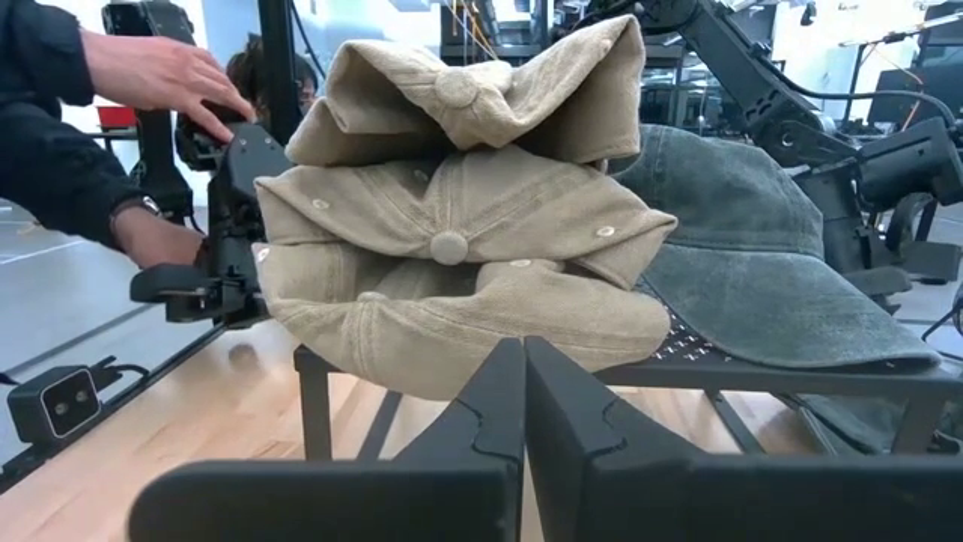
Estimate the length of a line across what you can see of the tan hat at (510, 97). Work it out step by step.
Real size ~ 13.7 cm
Edge pixels: (309, 117), (638, 86)
Apparent size = sqrt((638 - 309)**2 + (117 - 86)**2) = 330 px
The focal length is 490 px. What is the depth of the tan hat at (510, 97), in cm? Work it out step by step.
Depth = focal length * real size / apparent size = 490 * 13.7 / 330 = 20.3 cm
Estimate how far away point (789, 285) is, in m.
0.263
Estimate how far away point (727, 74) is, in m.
0.503
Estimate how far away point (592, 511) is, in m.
0.061
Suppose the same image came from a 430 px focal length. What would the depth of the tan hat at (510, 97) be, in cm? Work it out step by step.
Depth = focal length * real size / apparent size = 430 * 13.7 / 330 = 17.9 cm
